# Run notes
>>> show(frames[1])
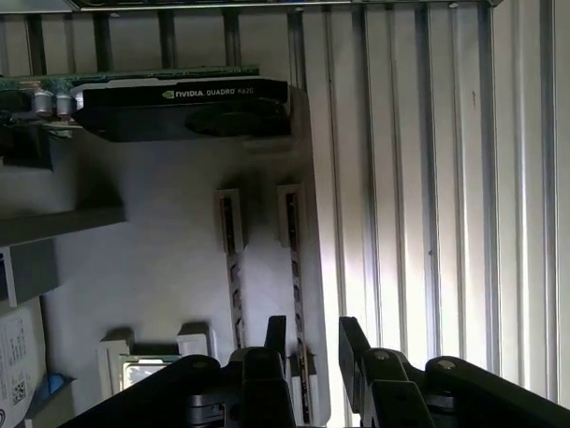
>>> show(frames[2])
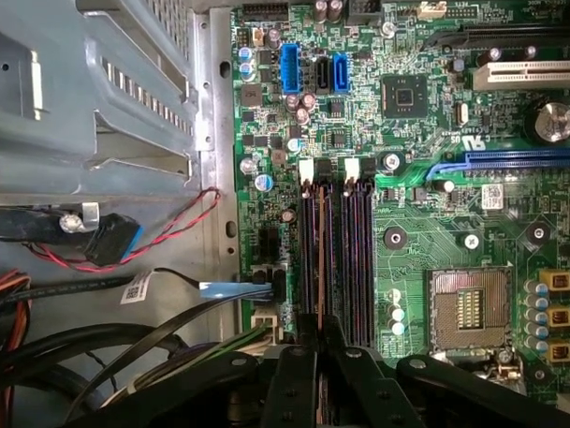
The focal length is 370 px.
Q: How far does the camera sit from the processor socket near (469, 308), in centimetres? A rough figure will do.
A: 19 cm
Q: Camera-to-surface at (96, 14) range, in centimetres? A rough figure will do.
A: 9 cm
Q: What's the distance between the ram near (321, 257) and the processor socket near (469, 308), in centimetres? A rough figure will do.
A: 9 cm
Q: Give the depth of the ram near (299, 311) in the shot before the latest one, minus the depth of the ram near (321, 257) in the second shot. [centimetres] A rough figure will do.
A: 5 cm
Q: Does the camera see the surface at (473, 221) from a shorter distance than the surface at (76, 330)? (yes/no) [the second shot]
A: no
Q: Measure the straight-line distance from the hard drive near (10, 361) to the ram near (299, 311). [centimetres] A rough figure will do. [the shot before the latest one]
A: 16 cm
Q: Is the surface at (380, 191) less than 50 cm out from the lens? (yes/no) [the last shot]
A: yes
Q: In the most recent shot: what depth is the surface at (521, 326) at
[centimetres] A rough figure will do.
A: 19 cm
